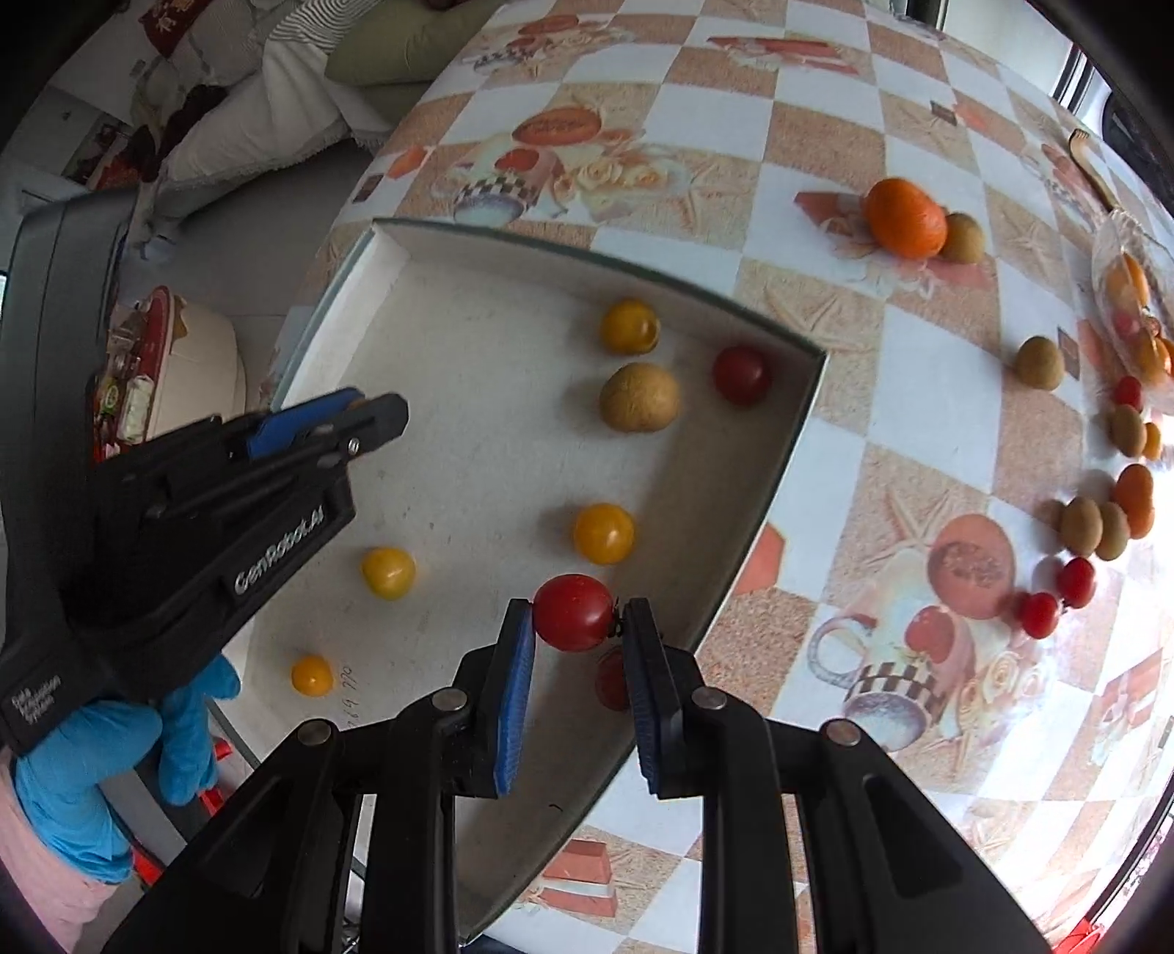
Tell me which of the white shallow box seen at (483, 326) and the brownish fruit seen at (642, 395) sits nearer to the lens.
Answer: the brownish fruit
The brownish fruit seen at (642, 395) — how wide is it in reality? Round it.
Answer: 3 cm
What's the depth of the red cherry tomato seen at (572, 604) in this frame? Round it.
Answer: 12 cm
